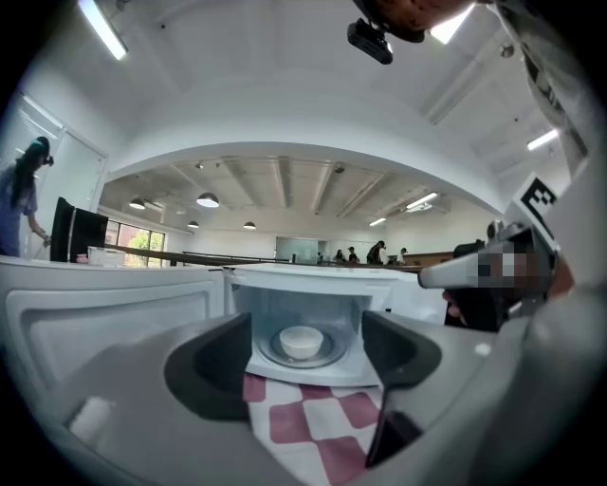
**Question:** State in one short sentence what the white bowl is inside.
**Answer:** The white bowl is inside the open white appliance.

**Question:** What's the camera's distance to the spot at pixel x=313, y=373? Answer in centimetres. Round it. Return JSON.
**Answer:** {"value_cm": 24}

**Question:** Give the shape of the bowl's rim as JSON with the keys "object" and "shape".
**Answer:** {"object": "bowl rim", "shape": "round"}

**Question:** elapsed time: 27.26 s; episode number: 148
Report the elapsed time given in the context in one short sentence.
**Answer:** The elapsed time is 27.26 s.

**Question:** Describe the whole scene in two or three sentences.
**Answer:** A fisheye view shows a gripper with dark fingertips in front of an open white appliance with a small dish inside, and a checkered cloth lies in front of it. The setting is a large, bright room with a white ceiling, hanging lamps and strip lights. A person with long dark hair stands at the left, and several other people are visible in the distance.

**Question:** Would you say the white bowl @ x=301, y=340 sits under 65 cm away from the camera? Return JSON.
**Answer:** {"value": true}

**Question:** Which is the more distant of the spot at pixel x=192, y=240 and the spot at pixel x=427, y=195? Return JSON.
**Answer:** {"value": "spot at pixel x=192, y=240"}

